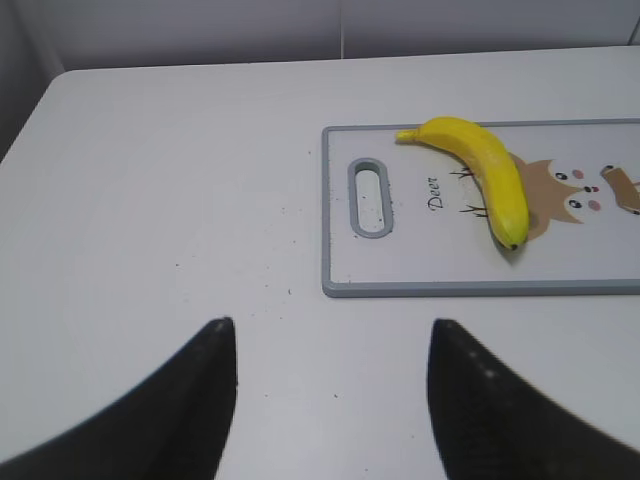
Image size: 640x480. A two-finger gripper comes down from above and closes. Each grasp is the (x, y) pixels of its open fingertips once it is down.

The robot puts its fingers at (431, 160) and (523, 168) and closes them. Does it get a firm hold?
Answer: Yes

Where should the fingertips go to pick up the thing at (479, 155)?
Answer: [[454, 180], [517, 165]]

